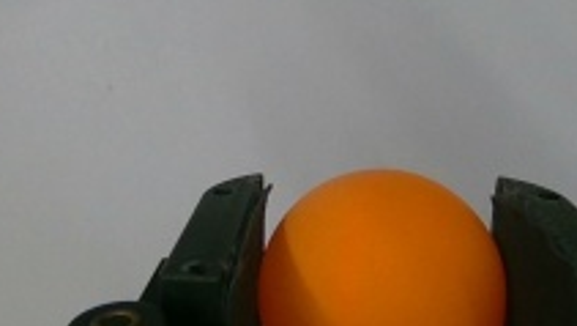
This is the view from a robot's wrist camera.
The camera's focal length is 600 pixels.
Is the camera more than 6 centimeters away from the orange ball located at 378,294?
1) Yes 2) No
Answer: 1) Yes
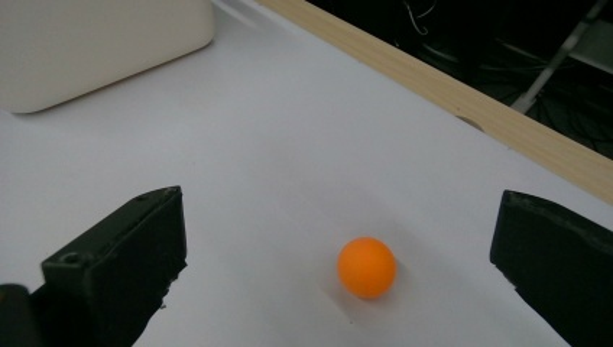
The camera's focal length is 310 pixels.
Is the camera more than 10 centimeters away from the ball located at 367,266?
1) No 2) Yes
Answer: 2) Yes
